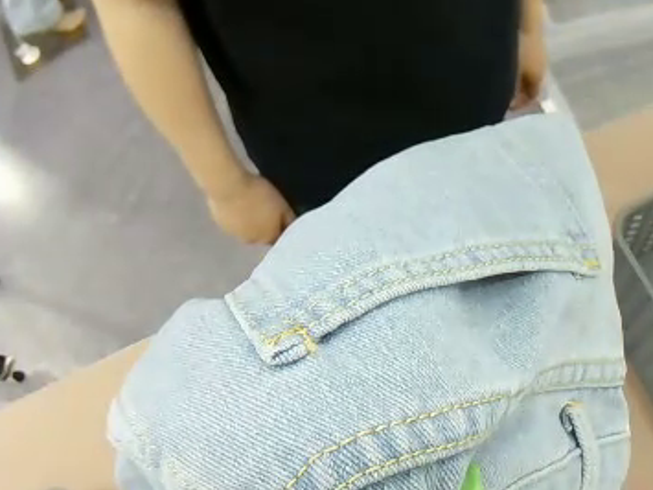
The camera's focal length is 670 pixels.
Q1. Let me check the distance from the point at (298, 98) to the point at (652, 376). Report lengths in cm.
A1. 37.1 centimeters

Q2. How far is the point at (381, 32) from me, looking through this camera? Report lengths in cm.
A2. 50.3 centimeters

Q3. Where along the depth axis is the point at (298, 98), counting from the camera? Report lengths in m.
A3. 0.549 meters

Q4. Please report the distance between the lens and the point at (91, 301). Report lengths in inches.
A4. 64.0 inches

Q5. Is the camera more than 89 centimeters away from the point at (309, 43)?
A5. no

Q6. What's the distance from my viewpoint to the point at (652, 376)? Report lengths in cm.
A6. 48.6 centimeters

